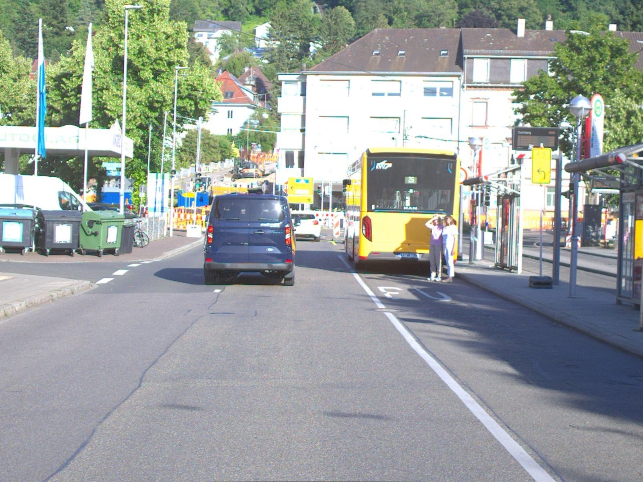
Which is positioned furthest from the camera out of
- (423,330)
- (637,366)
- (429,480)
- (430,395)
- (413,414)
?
(423,330)

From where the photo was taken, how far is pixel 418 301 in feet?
85.4

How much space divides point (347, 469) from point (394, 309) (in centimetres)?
1499

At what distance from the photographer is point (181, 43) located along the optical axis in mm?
78307

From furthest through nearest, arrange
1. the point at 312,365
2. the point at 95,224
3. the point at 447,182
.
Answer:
the point at 95,224 → the point at 447,182 → the point at 312,365

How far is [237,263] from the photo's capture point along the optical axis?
94.6 ft

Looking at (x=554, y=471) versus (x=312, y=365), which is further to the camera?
(x=312, y=365)

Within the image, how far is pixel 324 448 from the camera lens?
9351 mm

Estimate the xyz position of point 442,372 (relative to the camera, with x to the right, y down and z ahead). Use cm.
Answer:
(126, 136, 1437)

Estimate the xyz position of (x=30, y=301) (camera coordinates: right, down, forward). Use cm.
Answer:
(-481, 100, 2268)

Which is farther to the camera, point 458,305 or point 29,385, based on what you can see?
point 458,305

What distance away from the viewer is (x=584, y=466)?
8.90 metres

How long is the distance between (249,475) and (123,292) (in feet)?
63.6

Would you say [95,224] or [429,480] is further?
[95,224]

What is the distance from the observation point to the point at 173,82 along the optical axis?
76600 mm

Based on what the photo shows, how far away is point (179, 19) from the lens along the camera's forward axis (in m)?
79.3

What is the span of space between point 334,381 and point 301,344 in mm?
3800

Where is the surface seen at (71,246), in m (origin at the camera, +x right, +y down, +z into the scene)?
(-7.96, 0.17, 43.79)

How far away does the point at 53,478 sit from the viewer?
814 cm

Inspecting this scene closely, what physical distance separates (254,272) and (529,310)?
7160 mm

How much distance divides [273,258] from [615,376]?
48.7 ft

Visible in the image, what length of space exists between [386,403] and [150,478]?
3.91 metres

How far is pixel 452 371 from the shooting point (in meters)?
14.4
